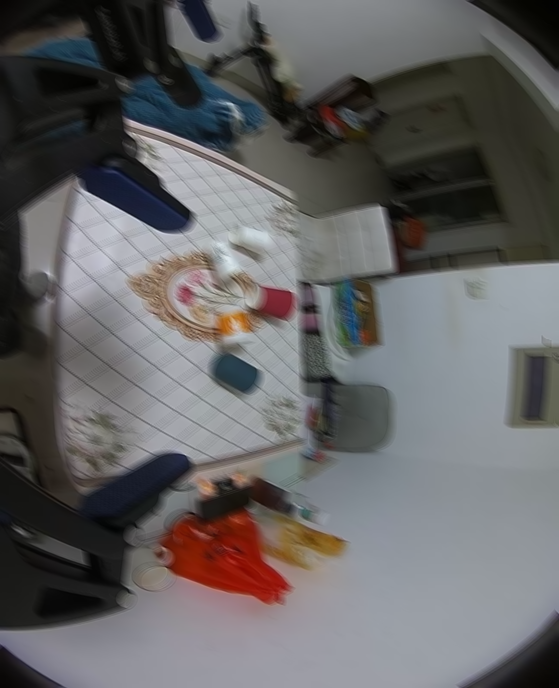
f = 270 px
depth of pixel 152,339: 51.4cm
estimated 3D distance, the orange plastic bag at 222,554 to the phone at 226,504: 13.4cm
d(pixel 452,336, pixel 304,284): 81.4cm
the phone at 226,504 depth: 54.1cm
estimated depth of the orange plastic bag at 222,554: 42.7cm
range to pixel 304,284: 135.5cm
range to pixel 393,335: 130.9cm
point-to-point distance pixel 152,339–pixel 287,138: 244.9cm
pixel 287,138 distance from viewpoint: 197.5cm
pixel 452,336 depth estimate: 107.5cm
